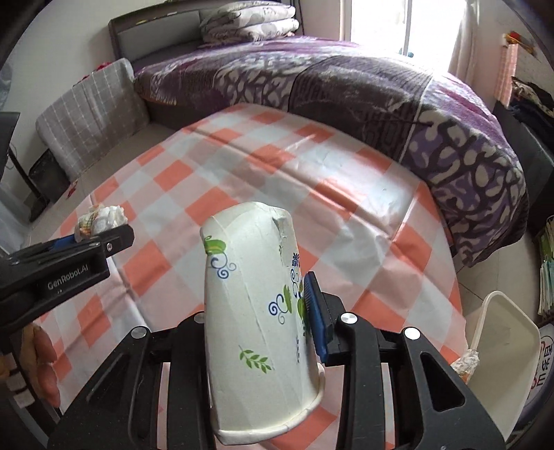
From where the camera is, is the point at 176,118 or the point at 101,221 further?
the point at 176,118

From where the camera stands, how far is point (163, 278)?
205 mm

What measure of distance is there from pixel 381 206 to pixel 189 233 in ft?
0.765

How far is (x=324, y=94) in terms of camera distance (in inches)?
13.89

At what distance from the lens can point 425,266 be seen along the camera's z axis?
0.662ft

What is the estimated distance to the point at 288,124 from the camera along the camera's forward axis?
1.205 ft

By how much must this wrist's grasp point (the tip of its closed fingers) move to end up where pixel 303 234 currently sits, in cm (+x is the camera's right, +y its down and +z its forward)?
(2.7, -2.8, 9.7)

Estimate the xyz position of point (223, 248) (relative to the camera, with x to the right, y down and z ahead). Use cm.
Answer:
(-1.8, 0.7, 6.9)

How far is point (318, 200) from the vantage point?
0.245 meters

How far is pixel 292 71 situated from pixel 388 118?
0.790ft

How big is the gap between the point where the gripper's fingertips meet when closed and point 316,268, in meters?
0.083

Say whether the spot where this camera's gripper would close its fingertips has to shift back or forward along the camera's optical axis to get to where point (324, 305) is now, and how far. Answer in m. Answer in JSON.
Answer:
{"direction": "back", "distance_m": 0.042}

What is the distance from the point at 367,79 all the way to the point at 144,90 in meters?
1.102

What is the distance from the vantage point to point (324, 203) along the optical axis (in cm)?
24.2

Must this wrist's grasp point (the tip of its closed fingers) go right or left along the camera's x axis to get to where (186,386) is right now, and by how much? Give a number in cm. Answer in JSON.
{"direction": "left", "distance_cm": 2.6}

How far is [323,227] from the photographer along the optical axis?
0.227 meters

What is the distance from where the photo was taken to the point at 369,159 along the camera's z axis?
0.302 m

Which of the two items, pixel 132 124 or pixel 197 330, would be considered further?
pixel 132 124

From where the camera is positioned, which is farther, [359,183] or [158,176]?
[158,176]

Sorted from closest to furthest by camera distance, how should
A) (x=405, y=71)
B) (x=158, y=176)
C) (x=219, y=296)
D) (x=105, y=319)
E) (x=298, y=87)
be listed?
(x=219, y=296), (x=105, y=319), (x=158, y=176), (x=298, y=87), (x=405, y=71)

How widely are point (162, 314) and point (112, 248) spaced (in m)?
0.099

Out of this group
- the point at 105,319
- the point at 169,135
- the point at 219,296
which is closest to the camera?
the point at 219,296

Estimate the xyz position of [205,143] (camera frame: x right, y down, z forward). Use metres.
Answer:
(-0.124, -0.143, 0.336)

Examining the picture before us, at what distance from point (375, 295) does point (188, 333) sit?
0.171 m

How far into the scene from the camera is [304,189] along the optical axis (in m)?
0.255

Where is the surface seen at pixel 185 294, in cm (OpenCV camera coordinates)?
(-9.2, 6.8, 19.4)

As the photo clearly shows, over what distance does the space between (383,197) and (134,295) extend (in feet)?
1.058
